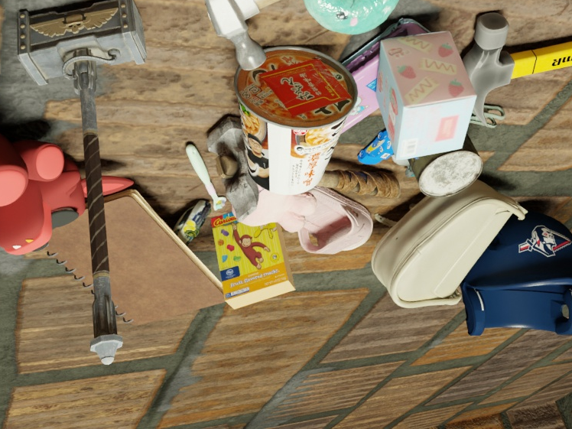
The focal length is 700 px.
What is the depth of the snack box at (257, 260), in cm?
98.2
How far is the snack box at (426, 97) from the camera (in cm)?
74.2
